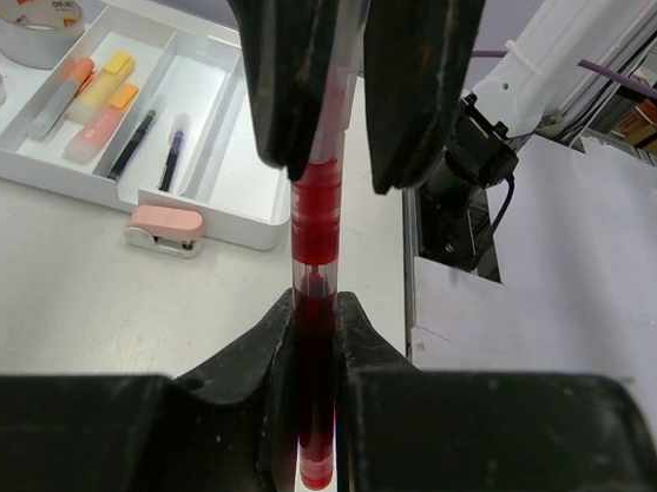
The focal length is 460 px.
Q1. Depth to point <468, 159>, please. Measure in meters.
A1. 0.491 m or so.

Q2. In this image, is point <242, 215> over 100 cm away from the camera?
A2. No

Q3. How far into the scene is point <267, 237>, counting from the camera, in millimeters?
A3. Around 444 mm.

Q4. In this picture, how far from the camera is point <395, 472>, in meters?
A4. It's roughly 0.030 m from the lens.

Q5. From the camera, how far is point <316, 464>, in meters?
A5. That's 0.120 m.

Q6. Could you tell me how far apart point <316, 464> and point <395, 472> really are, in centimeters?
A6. About 9.9 cm apart.

